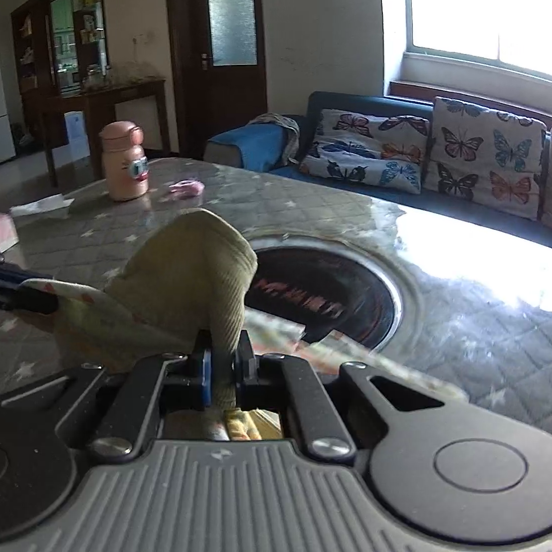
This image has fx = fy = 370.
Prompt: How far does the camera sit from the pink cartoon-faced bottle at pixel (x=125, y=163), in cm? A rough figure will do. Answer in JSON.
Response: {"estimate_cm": 69}

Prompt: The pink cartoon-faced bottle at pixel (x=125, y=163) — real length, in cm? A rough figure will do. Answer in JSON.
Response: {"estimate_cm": 16}

